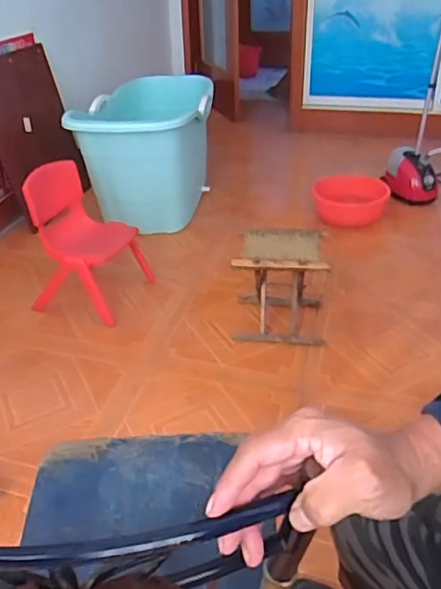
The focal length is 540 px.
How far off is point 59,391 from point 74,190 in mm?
704

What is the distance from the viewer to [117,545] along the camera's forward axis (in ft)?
1.128

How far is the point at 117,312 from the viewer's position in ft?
6.254

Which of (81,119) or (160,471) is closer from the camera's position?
(160,471)

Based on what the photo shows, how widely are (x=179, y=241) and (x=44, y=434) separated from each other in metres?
1.074

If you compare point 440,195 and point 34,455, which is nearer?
point 34,455

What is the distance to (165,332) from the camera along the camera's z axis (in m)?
1.840

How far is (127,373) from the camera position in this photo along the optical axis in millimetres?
1665

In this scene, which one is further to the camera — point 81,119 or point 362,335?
point 81,119

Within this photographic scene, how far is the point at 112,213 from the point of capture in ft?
8.579

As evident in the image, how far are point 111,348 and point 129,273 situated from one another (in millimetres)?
419

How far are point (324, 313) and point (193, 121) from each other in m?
0.910

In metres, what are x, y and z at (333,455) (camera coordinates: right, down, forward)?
(0.071, 0.101, 0.350)

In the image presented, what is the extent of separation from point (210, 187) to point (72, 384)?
4.786ft

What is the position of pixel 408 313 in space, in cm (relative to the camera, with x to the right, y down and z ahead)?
(64.3, 6.4, 187.9)

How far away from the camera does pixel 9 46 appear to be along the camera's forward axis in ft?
7.382

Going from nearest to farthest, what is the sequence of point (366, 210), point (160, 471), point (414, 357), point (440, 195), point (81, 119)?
point (160, 471), point (414, 357), point (81, 119), point (366, 210), point (440, 195)

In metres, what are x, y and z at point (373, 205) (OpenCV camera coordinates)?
(0.636, -0.370, 2.262)

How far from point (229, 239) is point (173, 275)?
1.299 ft

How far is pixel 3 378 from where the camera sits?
5.416 feet

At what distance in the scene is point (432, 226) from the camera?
93.96 inches

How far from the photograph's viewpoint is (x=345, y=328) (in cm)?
182.7

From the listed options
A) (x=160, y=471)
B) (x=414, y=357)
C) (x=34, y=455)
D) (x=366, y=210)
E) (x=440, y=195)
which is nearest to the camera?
(x=160, y=471)
